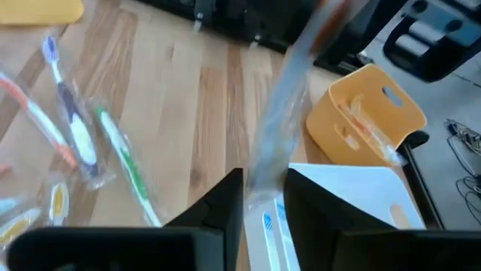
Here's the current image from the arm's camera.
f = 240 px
Input: Looking at the gripper, is the toothbrush at column 43, row 123 off to its left or its right?
Output: left
Input: How far should the end effector advance along its axis to be level with the toothbrush at column 43, row 123 in millimetres?
Output: 136 millimetres
